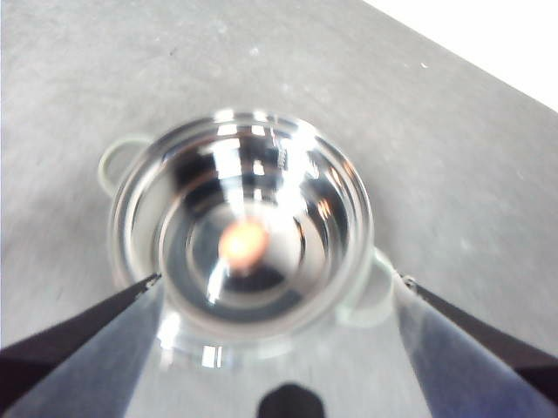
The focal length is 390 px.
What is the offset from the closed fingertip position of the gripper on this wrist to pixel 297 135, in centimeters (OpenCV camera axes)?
(1.1, -9.5, 24.1)

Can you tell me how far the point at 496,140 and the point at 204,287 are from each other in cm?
44.5

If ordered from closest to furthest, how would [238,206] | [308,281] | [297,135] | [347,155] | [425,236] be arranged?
[297,135] < [308,281] < [238,206] < [425,236] < [347,155]

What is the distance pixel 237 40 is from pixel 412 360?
1.925 ft

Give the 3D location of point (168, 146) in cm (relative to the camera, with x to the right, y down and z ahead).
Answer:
(-11.1, -5.8, 37.3)

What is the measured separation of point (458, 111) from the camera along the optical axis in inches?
22.45

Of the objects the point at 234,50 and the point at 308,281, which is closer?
the point at 308,281

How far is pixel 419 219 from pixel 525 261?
0.138 meters

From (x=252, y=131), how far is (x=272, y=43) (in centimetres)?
27.8

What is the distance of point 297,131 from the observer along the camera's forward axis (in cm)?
37.6

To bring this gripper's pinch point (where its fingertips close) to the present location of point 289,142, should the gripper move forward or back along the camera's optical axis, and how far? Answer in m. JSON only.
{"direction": "forward", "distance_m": 0.249}

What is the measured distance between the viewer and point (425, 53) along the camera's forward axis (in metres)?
0.607

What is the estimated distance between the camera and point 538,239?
50.5 centimetres

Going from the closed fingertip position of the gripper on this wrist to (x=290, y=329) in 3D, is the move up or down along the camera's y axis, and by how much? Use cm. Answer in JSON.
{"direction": "down", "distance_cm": 7.5}

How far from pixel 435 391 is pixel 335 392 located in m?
0.367

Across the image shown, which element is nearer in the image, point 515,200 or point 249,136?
point 249,136

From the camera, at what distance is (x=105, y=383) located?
0.081m

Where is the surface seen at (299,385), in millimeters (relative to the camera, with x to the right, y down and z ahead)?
(15, 193, 428)

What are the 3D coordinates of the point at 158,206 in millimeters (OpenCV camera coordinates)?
(-123, -1, 380)

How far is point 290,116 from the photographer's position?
555 mm

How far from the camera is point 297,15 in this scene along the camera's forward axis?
62.5 cm

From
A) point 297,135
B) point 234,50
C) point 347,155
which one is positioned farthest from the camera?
point 234,50

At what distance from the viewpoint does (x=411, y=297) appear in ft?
0.388

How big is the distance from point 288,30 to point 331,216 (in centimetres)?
35.8

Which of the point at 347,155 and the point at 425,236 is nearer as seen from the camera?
the point at 425,236

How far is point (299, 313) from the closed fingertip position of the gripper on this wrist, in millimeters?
216

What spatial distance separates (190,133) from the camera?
37.8 cm
